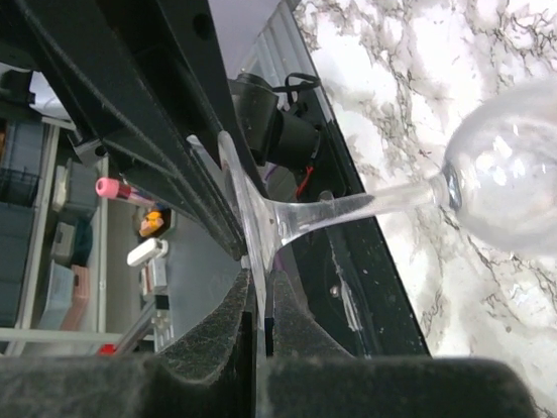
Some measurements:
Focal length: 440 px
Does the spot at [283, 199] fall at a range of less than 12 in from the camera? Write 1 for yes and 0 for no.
0
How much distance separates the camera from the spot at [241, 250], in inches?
Roughly 6.5 in from the viewpoint.
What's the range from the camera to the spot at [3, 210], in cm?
Looks like 205.9 cm.
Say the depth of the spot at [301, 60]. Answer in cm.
The depth is 61.9 cm.
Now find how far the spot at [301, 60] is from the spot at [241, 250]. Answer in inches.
The distance is about 20.0 in.
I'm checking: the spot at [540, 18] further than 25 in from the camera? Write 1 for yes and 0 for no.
0
